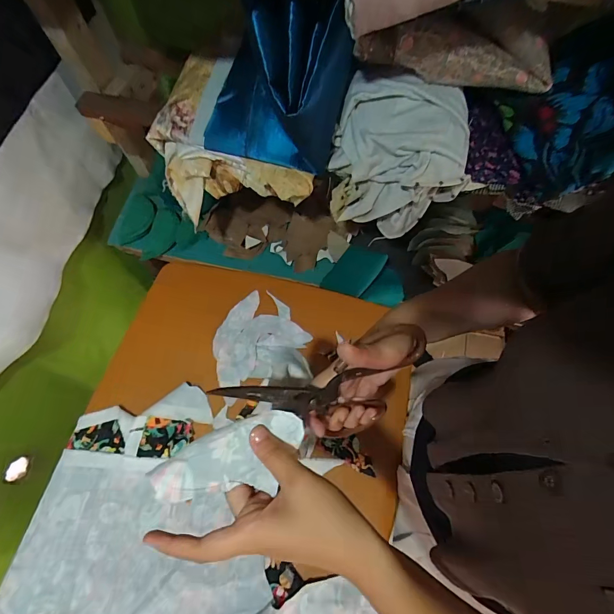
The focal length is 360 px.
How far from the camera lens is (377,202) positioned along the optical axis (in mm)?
526

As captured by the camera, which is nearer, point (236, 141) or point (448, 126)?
point (448, 126)

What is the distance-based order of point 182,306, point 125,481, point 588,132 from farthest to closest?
point 182,306 → point 125,481 → point 588,132

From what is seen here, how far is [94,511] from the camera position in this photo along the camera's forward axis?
0.503 metres

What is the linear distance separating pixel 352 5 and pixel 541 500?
41.4 cm

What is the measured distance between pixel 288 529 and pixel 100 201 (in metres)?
0.854

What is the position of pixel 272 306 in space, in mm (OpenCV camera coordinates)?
(-63, -1, 651)

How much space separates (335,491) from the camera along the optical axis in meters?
0.247

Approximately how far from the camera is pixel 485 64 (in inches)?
17.33

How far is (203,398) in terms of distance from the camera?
0.557m

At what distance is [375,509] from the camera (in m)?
0.491

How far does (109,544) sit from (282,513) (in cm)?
39.9

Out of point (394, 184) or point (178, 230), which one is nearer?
point (394, 184)

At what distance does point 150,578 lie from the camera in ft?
1.523

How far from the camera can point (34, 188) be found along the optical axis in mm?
677

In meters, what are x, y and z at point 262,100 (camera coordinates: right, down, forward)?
(-0.062, -0.288, 0.499)

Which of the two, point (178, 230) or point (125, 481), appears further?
point (178, 230)

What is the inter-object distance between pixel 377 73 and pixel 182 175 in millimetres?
313

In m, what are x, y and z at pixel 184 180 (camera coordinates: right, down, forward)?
(-0.191, -0.196, 0.556)

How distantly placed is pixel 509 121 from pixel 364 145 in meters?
0.196

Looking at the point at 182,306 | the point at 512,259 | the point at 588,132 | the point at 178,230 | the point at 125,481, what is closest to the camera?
the point at 512,259

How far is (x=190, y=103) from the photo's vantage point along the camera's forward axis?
0.521 metres

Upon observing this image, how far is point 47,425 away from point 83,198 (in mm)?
518
